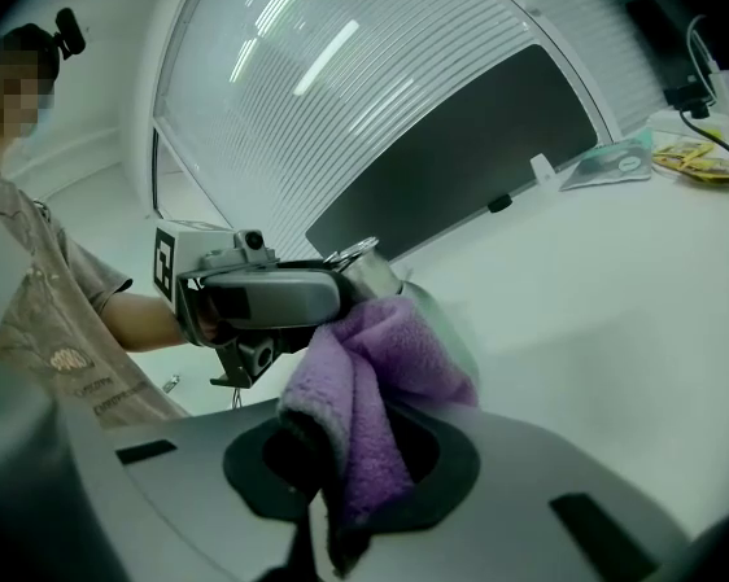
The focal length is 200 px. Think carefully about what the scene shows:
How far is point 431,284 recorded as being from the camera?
329 millimetres

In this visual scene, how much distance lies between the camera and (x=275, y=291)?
9.2 cm

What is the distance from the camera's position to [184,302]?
0.105 metres

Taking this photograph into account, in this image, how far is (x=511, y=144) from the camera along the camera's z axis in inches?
11.67

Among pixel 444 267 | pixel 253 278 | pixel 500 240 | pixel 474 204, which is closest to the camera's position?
pixel 253 278

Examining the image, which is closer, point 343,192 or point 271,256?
point 271,256

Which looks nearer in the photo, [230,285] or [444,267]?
[230,285]

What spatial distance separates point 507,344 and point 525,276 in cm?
9.3

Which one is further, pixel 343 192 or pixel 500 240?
pixel 343 192

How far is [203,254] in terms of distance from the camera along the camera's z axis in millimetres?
125

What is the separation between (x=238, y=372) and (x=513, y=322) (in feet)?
0.843

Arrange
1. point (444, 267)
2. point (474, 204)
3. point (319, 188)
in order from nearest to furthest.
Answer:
point (444, 267) → point (474, 204) → point (319, 188)

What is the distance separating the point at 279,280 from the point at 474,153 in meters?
0.470

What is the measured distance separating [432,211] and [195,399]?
1.972 meters

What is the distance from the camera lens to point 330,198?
0.583 metres

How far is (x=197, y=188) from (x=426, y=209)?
1.106 meters

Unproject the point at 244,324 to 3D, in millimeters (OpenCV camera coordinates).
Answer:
(-70, 20, 103)

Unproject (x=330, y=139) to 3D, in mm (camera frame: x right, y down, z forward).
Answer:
(-94, -434, 474)

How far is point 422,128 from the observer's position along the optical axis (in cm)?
34.8

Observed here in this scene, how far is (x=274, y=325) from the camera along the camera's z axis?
0.322 feet

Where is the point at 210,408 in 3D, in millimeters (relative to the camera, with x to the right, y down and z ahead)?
(-1241, 969, 1198)

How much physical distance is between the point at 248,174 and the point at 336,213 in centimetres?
44.6

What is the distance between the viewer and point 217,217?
0.814m
